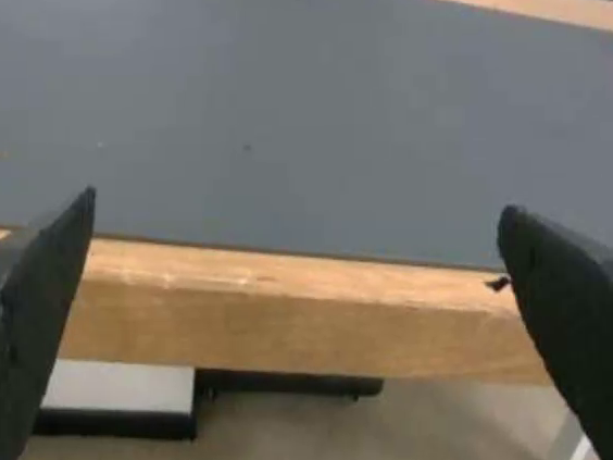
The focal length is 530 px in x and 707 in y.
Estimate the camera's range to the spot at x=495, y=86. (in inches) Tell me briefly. Looks like 13.4 inches.
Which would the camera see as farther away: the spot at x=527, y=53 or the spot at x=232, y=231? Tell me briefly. The spot at x=527, y=53 is farther.
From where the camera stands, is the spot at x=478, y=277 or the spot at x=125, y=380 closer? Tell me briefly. It looks like the spot at x=478, y=277 is nearer.
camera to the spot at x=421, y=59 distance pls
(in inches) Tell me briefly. The camera is 14.0 inches from the spot at x=421, y=59.
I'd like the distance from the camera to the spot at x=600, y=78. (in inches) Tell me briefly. Somewhere near 16.1 inches.
